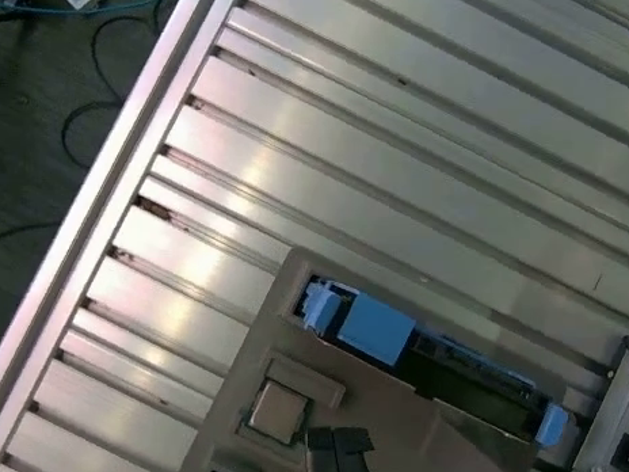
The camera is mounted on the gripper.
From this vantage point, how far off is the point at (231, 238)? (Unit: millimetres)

377 millimetres

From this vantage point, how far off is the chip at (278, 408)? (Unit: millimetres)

354 millimetres

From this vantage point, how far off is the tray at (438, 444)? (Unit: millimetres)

368 millimetres

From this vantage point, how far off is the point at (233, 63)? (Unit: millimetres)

390 millimetres

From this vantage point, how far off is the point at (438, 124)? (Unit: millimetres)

390 millimetres

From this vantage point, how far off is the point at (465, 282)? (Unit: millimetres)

383 millimetres

